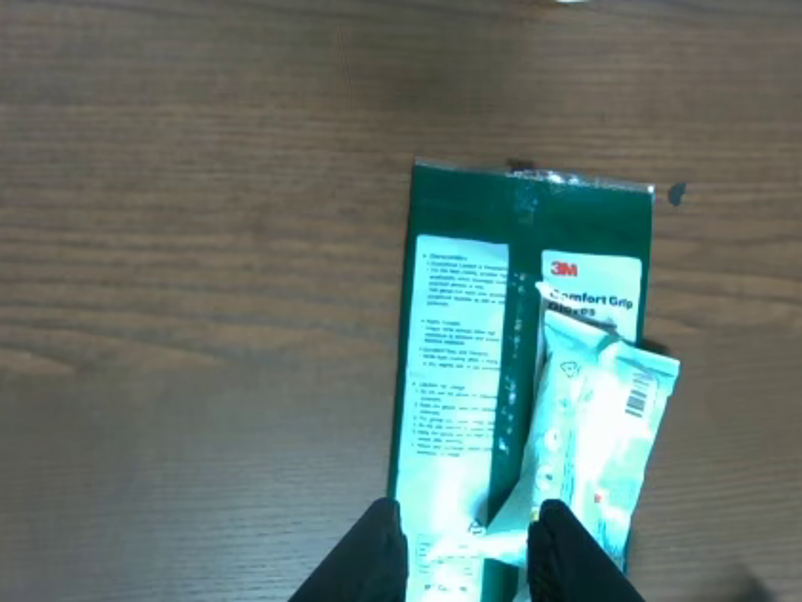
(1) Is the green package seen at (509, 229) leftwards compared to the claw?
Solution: no
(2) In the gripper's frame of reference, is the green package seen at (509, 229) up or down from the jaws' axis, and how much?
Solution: 1.5in down
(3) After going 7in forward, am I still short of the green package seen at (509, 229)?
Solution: yes
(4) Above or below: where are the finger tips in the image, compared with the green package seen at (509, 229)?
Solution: below
